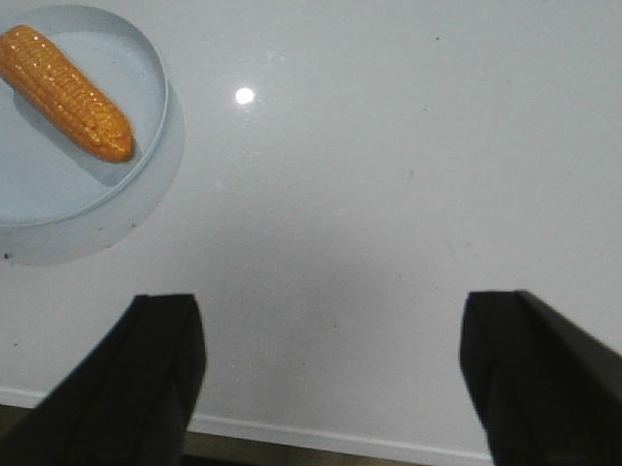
Q: the corn at (28, 61) how wide
I need it in centimeters.
A: 3.8 cm
Q: Give an estimate of the overall length of the corn at (28, 61). I need it in centimeters.
A: 12.9 cm
